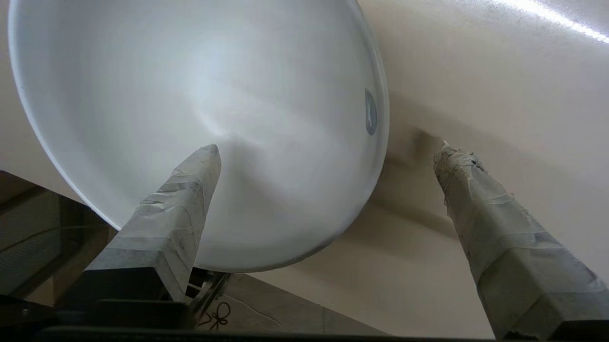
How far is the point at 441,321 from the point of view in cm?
18.0

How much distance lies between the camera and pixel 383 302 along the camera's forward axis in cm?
18.3

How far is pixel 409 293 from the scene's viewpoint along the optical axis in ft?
0.58

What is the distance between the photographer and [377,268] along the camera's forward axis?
6.98 inches

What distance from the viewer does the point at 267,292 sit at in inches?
60.98

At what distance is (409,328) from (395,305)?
0.02 metres

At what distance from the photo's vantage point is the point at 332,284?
0.611 feet

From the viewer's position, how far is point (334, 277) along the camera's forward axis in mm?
185

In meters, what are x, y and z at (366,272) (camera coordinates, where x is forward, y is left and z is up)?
(0.179, -0.035, -0.060)

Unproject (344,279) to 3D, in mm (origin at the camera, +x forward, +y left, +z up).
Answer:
(184, -22, -65)

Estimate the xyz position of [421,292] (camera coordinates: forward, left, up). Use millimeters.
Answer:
(176, -66, -70)

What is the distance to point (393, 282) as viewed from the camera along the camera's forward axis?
0.18 meters

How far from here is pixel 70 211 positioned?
3.792ft
